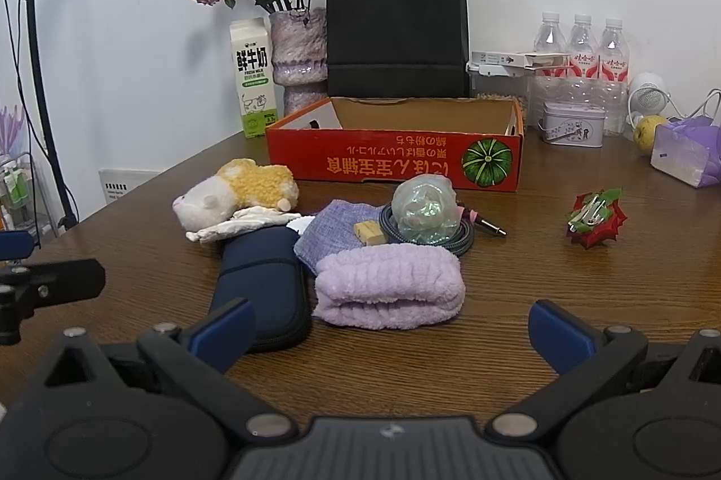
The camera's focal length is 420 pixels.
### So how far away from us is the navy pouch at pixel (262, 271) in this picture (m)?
0.295 m.

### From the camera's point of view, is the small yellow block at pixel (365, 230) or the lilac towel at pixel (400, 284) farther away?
The small yellow block.

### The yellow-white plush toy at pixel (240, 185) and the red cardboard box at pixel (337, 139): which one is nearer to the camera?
The yellow-white plush toy.

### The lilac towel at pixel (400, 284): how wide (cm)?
5.7 cm.

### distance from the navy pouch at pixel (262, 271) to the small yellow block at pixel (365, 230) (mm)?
115 mm.

